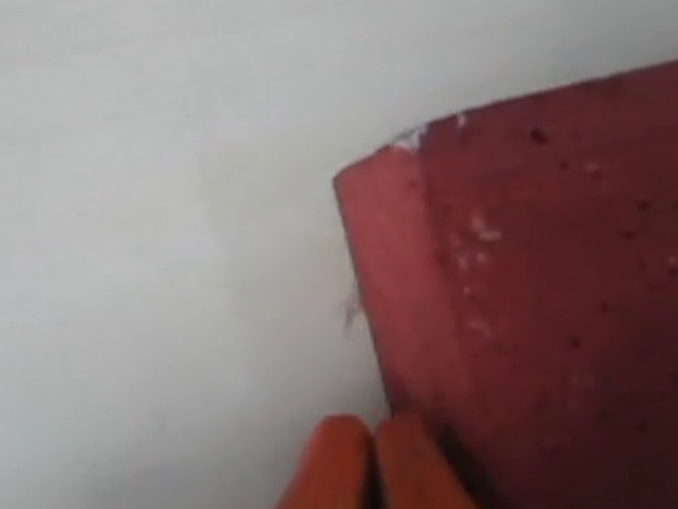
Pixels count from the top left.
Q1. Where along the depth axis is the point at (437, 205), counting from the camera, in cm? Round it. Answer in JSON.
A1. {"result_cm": 11}

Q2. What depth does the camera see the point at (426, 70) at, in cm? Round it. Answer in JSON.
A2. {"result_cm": 16}

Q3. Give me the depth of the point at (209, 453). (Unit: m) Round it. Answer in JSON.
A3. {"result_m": 0.15}

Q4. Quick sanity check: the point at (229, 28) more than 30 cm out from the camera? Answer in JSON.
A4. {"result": false}

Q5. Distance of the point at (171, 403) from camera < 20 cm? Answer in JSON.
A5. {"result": true}

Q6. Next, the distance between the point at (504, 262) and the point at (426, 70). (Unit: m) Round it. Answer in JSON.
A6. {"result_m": 0.06}

